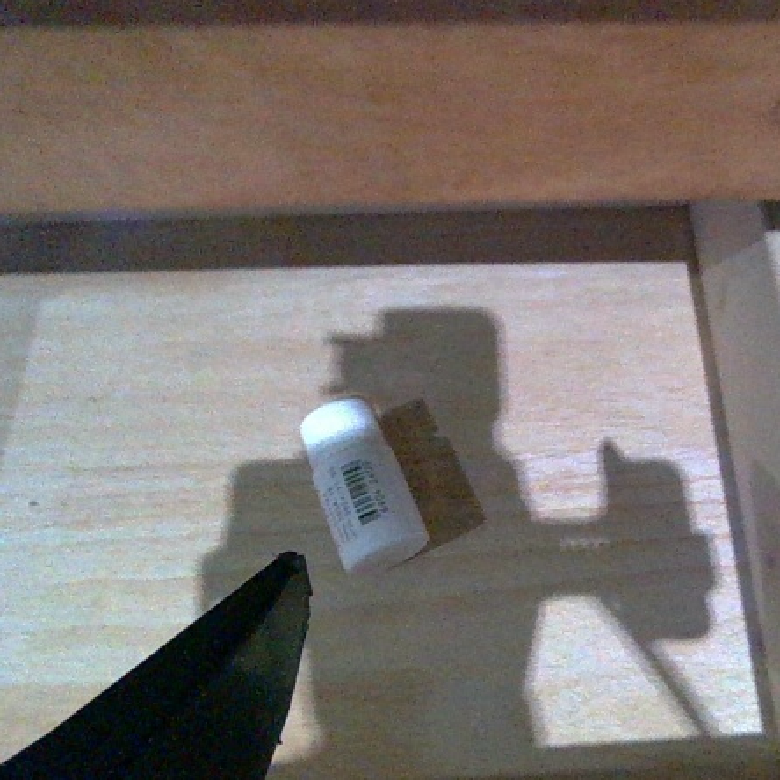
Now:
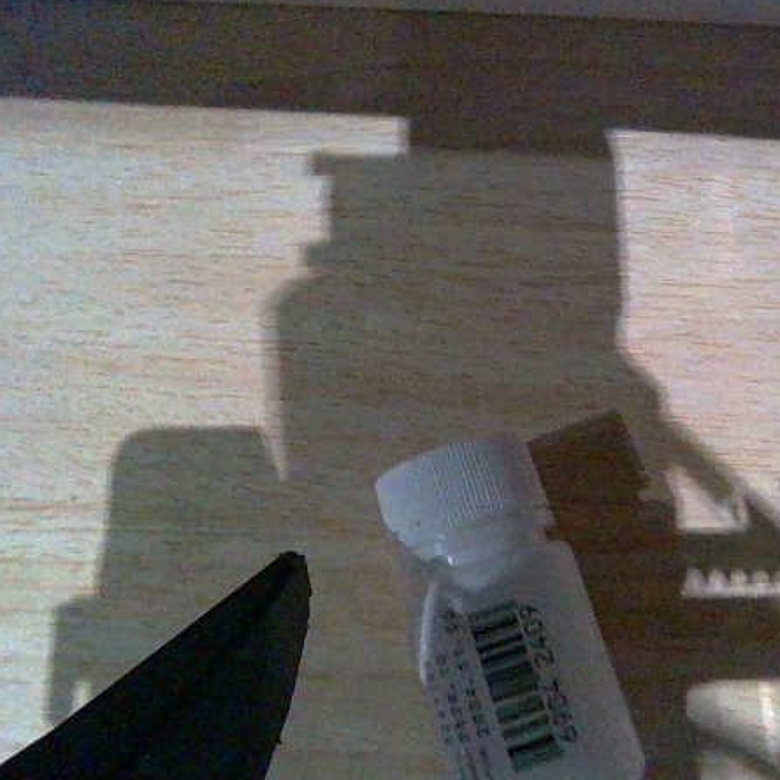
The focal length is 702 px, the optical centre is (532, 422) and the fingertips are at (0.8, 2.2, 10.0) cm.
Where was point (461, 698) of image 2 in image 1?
[338, 502]
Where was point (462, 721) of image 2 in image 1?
[339, 511]
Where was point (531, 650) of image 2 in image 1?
[366, 478]
